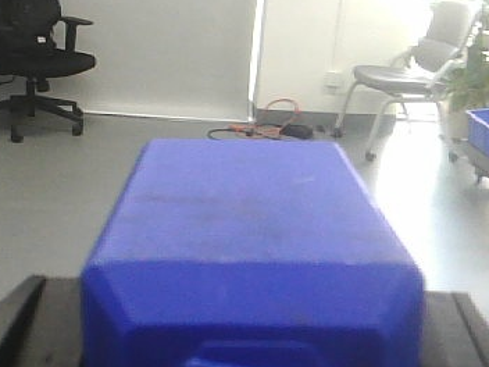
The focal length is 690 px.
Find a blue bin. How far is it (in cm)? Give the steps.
Location: (247, 270)
Opposite edges: (84, 340), (417, 346)
Size in pixels = sqrt((417 - 84)**2 + (346 - 340)**2) = 333 px
True size ~ 3.9 cm
Depth = focal length * true size / size in pixels = 690 * 3.9 / 333 = 8.1 cm
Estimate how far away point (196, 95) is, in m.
3.90
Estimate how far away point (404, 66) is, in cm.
389.0
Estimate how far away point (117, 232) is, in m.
0.09
